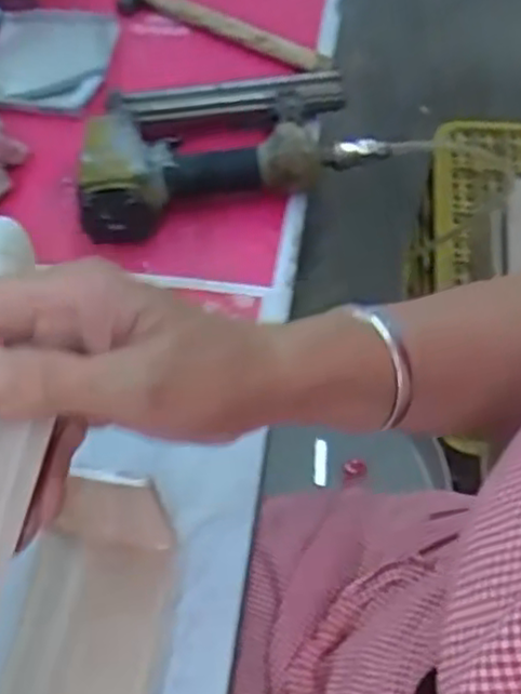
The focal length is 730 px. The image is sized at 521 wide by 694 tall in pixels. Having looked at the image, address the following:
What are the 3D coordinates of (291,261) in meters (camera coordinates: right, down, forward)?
(0.024, -0.069, 0.589)

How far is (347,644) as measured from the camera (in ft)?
1.603

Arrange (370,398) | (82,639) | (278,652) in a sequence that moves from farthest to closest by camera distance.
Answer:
(278,652)
(82,639)
(370,398)

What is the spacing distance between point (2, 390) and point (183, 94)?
1.562 ft

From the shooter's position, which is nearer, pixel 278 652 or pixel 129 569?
pixel 129 569

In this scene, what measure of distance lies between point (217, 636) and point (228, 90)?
0.461 meters

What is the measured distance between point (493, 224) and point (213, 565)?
24.07 inches

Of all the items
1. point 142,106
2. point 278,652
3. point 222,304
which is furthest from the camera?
point 142,106

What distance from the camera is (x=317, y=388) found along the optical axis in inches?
11.79

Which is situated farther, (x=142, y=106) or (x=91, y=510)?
(x=142, y=106)

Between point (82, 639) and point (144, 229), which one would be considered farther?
point (144, 229)

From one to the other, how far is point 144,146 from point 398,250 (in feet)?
3.537

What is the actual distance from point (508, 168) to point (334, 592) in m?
0.863

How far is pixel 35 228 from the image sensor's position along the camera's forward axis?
623 mm

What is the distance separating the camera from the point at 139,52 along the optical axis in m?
0.734

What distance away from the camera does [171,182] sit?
58.6 cm

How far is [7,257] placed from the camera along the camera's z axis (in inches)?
21.00

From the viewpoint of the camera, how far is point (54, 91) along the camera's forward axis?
72.4cm

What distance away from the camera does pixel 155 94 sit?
654mm

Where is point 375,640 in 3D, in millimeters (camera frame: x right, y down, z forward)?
(73, 187, 466)

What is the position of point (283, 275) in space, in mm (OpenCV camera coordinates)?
(18, -57, 580)

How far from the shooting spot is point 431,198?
1.285m

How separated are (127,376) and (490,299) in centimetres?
19.8
